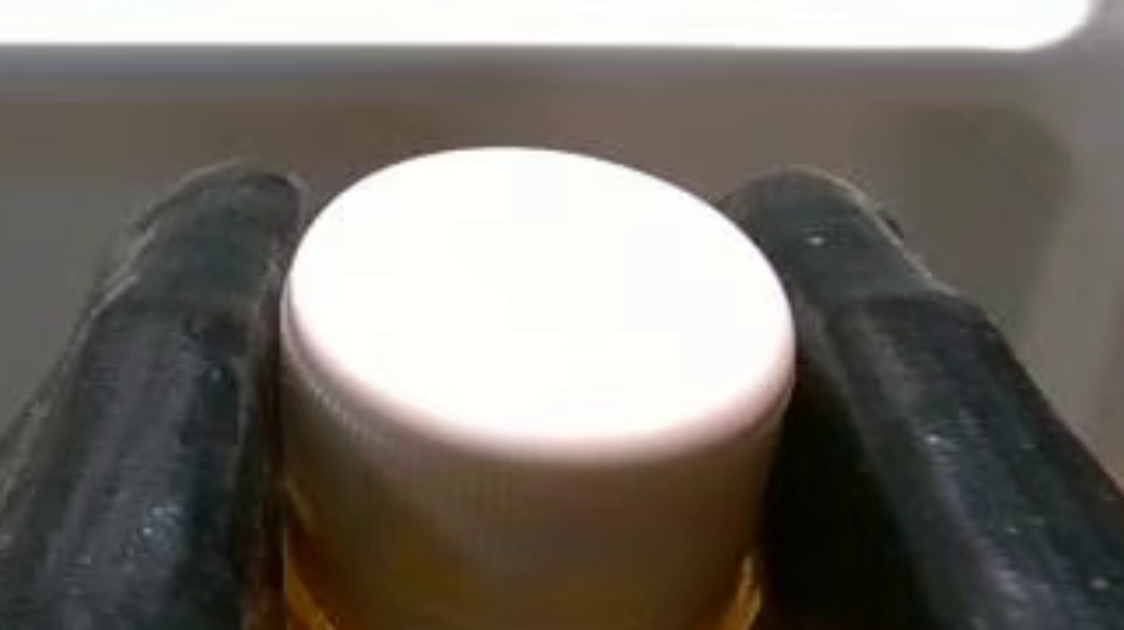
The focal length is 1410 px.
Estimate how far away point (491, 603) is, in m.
0.072
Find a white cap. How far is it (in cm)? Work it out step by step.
Location: (533, 348)
Edges: (285, 425), (772, 425)
Apparent size = 772 - 285 = 487 px
Real size ≈ 2.5 cm
Distance from the camera = focal length * real size / apparent size = 1410 * 2.5 / 487 = 7.2 cm
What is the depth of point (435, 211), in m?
0.083
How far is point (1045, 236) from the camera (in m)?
0.273
